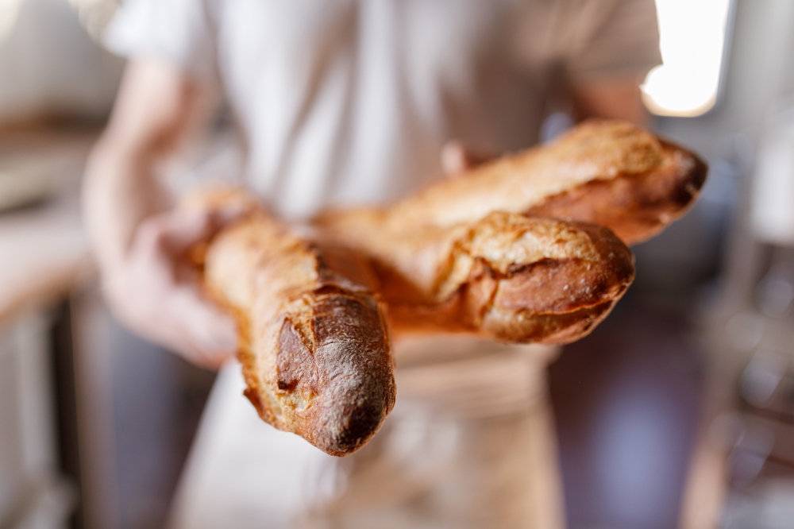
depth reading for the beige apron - 82.5 centimetres.
